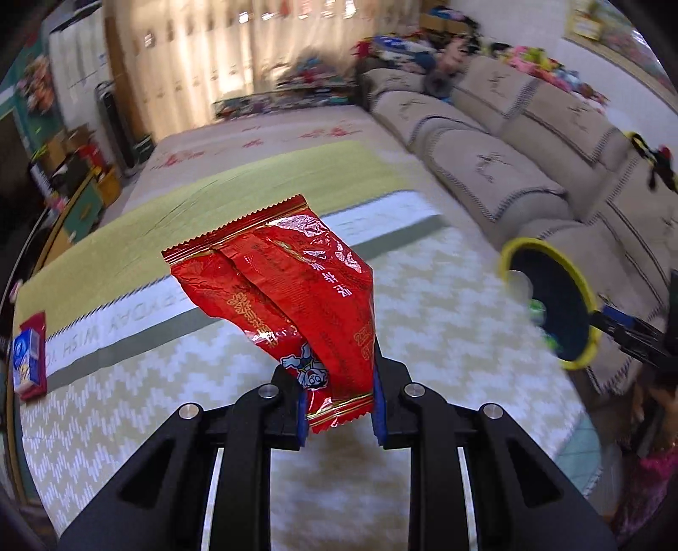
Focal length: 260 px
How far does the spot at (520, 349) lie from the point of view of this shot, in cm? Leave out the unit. 19.6
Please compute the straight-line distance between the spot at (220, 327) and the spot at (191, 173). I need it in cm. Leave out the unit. 148.6
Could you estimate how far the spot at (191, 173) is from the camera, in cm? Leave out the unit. 128.0
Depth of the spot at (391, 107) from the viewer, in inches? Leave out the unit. 56.9
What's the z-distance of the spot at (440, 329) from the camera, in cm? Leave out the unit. 20.7
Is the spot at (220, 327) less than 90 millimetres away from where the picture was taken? no
